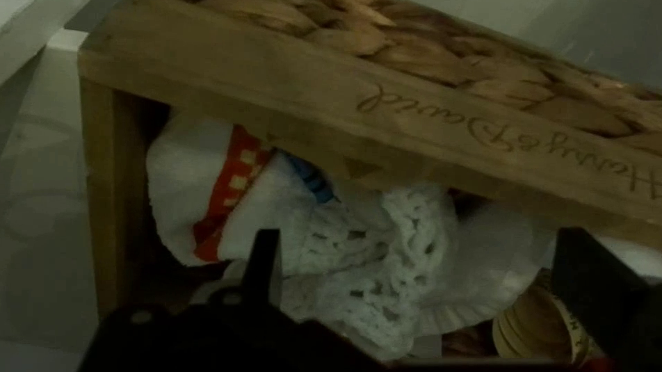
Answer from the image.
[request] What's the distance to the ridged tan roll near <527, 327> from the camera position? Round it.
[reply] It's about 0.32 metres away.
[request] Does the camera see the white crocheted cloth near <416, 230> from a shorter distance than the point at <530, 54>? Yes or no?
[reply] yes
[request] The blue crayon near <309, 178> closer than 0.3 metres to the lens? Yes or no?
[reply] yes
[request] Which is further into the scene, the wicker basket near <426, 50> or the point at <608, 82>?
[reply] The point at <608, 82>, it's more distant.
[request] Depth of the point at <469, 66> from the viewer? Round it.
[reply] 0.21 metres, roughly.
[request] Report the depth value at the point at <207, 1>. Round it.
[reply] Roughly 0.19 metres.
